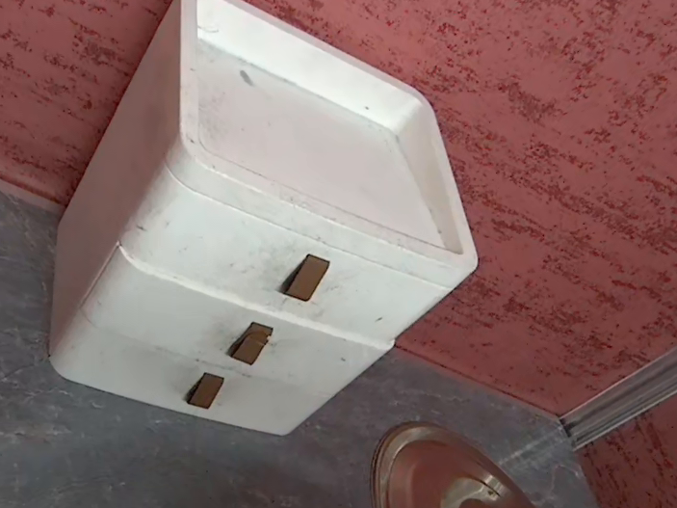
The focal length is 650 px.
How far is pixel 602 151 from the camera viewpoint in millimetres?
767

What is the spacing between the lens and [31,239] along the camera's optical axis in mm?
604

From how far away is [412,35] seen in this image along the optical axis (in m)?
0.636

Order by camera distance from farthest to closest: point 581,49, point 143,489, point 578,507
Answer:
point 578,507
point 581,49
point 143,489

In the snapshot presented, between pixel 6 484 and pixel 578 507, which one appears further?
pixel 578 507

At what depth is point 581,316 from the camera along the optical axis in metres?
0.946

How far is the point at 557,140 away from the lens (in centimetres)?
74.9

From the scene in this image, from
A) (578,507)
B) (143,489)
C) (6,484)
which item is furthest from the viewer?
(578,507)

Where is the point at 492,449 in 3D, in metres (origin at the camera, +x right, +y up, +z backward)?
(0.175, -0.228, -0.903)

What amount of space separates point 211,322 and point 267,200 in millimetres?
123

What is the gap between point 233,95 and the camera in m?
0.521

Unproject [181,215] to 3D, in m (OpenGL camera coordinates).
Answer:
(-0.109, 0.025, -0.439)

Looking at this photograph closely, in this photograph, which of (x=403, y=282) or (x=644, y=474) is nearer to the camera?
(x=403, y=282)

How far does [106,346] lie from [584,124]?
0.511 meters

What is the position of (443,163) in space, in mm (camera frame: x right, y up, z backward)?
(83, 75, -626)

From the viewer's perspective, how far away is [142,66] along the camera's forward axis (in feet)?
1.764

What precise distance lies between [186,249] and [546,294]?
568 mm

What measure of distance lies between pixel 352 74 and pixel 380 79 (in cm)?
2.8

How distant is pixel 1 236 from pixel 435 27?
44.6cm

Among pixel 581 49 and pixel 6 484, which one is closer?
pixel 6 484

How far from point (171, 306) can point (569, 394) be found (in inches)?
28.77

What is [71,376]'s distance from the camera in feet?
1.762

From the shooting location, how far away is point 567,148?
756mm
